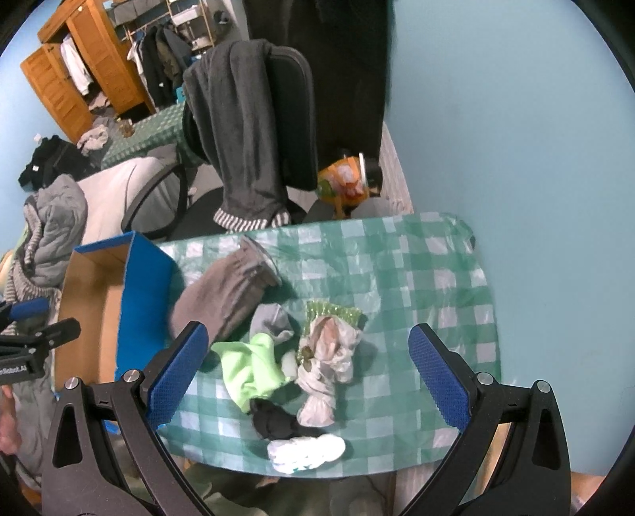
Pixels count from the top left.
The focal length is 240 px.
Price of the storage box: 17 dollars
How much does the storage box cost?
17 dollars
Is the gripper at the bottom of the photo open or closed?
It is open
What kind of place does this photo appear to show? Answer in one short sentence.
It looks like a cluttered room in a home, with a wooden wardrobe and hanging clothes.
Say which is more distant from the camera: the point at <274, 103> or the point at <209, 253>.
point at <274, 103>
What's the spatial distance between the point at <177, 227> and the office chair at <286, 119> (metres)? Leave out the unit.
0.501
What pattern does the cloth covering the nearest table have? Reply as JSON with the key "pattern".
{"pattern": "checkered"}
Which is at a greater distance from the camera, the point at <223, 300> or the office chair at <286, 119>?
office chair at <286, 119>
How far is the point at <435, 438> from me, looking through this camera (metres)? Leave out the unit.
0.231
